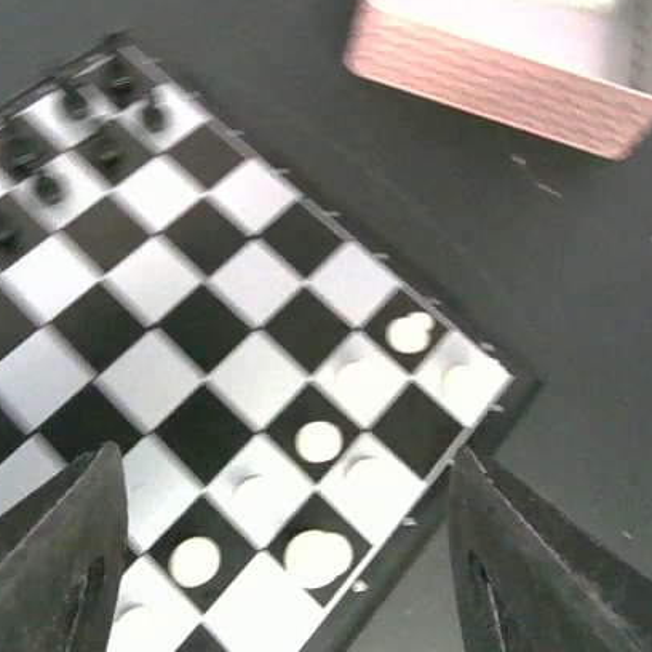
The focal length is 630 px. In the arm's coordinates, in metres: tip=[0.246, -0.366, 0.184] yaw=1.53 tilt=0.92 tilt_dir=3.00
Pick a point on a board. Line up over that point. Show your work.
Board: at (174, 307)
Spot straight below the gripper: (236, 545)
Offset right in the image ~ -0.031 m
Offset up in the image ~ 0.095 m
Image right, in the arm's axes = (cos(yaw), sin(yaw)) = (cos(1.53), sin(1.53)) = (0.041, 0.999)
Image up, in the arm's axes = (-sin(yaw), cos(yaw)) = (-0.999, 0.041)
Move = offset right * image right + offset up * image up = -0.031 * (0.041, 0.999) + 0.095 * (-0.999, 0.041) = (-0.096, -0.027) m
Target = tip + move = (0.246, -0.366) + (-0.096, -0.027) = (0.150, -0.393) m
Length of the move = sqrt((-0.096)**2 + (-0.027)**2) = 0.100 m
Lined up to begin with (within 0.02 m)? 0.100 >= 0.02, so no
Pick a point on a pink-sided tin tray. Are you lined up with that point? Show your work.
Pink-sided tin tray: at (523, 5)
Spot straight below the gripper: (236, 545)
Offset right in the image ~ 0.170 m
Offset up in the image ~ 0.321 m
Image right, in the arm's axes = (cos(yaw), sin(yaw)) = (cos(1.53), sin(1.53)) = (0.041, 0.999)
Image up, in the arm's axes = (-sin(yaw), cos(yaw)) = (-0.999, 0.041)
Move = offset right * image right + offset up * image up = 0.170 * (0.041, 0.999) + 0.321 * (-0.999, 0.041) = (-0.314, 0.183) m
Target = tip + move = (0.246, -0.366) + (-0.314, 0.183) = (-0.068, -0.183) m
Length of the move = sqrt((-0.314)**2 + 0.183**2) = 0.363 m
Lined up (within 0.02 m)? 0.363 >= 0.02, so no
